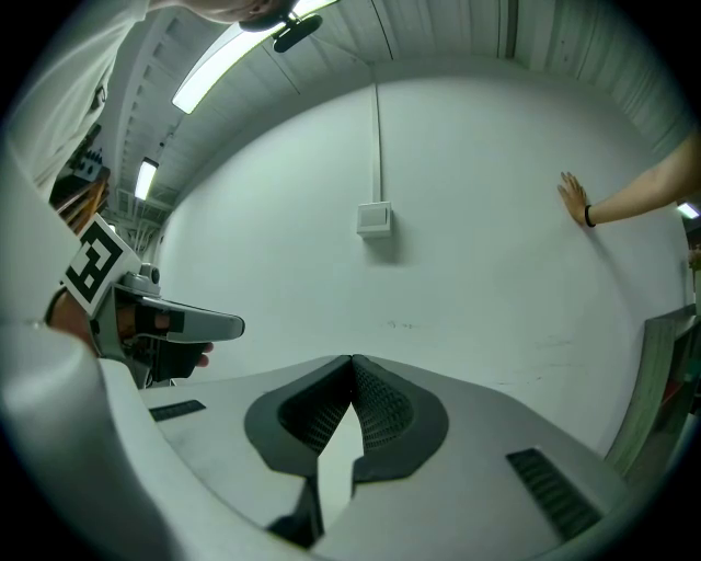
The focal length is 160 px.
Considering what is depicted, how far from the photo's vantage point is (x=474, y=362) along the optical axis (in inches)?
12.13

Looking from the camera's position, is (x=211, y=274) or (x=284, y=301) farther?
(x=211, y=274)

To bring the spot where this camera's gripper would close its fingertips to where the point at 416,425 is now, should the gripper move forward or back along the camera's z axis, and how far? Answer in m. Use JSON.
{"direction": "back", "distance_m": 0.064}

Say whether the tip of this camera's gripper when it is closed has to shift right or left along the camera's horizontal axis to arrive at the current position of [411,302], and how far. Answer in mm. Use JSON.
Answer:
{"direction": "right", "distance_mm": 150}

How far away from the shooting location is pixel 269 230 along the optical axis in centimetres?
61.1

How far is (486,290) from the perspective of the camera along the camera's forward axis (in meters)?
0.321

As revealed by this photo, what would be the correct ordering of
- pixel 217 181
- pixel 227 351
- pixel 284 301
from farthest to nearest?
pixel 217 181 → pixel 227 351 → pixel 284 301

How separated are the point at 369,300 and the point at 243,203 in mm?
826

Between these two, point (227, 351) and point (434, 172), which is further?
point (227, 351)

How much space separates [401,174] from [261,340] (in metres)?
0.740

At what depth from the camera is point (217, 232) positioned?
2.677 feet

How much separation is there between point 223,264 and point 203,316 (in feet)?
2.650

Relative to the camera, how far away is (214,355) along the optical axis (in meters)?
0.686

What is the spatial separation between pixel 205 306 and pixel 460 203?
4.129 ft

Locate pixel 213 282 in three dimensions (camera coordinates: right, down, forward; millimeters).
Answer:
(-767, 22, 756)

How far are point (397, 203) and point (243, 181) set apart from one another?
91.7 cm

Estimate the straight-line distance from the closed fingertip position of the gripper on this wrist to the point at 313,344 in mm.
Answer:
405

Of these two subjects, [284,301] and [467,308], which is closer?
[467,308]

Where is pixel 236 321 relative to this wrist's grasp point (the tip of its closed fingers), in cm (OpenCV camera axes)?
(-11.5, -0.7, 4.4)

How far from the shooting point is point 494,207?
0.330m

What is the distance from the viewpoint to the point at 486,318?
0.313 m

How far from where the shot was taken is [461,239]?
35.7 centimetres

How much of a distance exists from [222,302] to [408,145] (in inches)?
40.16

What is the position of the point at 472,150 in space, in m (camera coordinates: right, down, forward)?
(0.365, -0.387, 0.360)

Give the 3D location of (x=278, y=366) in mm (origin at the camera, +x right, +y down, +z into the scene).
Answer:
(-256, 308, 510)

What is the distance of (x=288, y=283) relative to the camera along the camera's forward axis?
0.535 m

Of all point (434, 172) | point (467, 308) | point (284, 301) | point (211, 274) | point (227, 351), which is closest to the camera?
point (467, 308)
